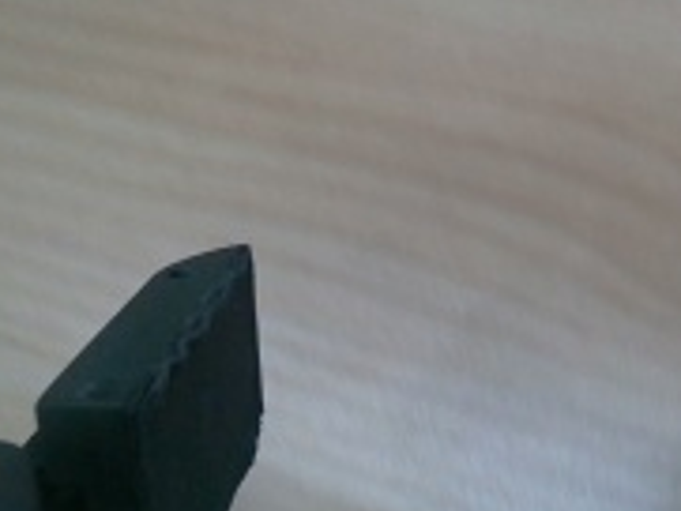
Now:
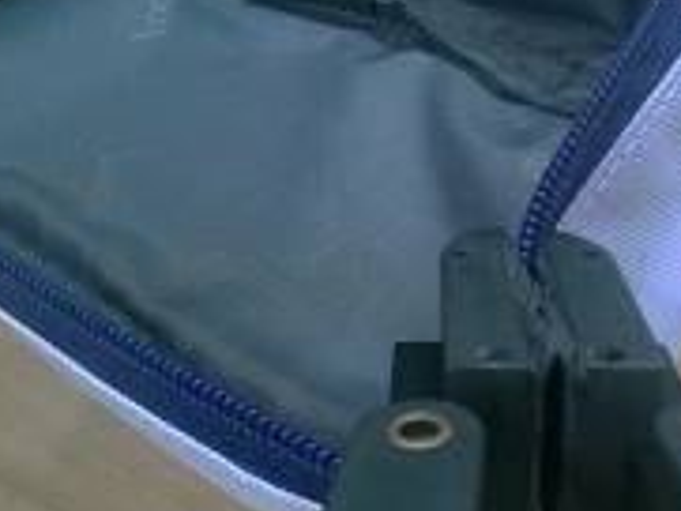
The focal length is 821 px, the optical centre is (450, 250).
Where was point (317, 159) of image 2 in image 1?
out of view
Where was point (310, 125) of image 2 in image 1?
out of view
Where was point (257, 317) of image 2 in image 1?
out of view
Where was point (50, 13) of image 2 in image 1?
out of view
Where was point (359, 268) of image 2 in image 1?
out of view
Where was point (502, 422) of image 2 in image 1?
on the gripper
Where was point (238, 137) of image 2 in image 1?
out of view
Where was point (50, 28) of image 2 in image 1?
out of view
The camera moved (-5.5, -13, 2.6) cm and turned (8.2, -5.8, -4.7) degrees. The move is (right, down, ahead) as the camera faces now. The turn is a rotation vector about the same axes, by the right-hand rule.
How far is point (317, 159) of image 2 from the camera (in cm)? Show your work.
Match in image 1: out of view, so can't triangulate
Depth by eye ≈ 17.1 cm
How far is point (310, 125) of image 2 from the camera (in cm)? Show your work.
Match in image 1: out of view, so can't triangulate
Depth by eye ≈ 17.7 cm
